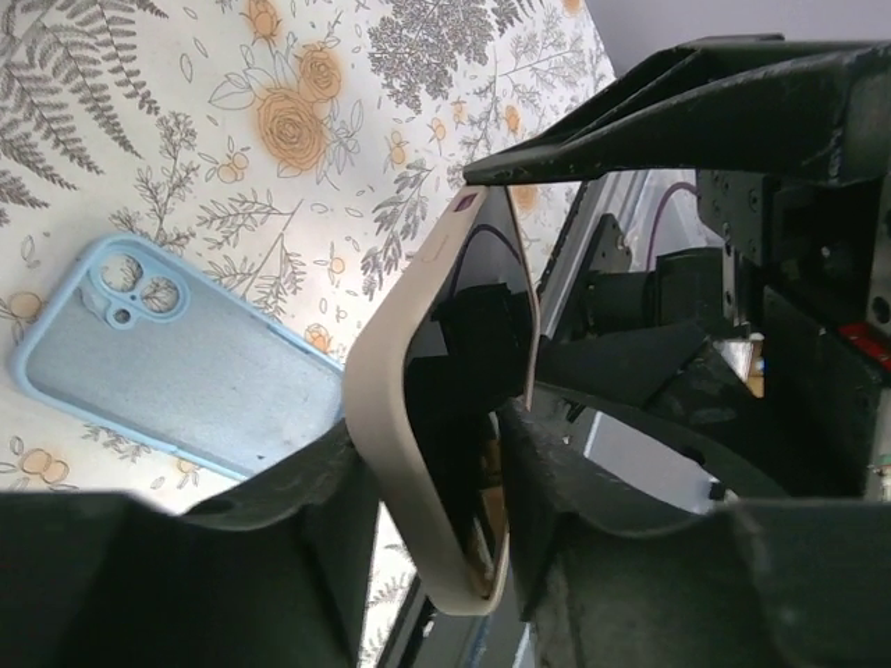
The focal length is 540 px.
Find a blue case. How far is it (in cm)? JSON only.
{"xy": [141, 347], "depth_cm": 23.5}
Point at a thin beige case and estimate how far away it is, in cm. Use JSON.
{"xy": [379, 423], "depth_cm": 9.8}
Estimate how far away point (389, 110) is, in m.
0.343
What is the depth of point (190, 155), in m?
0.252
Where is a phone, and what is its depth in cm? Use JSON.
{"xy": [407, 411], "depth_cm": 10.1}
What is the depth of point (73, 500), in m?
0.034
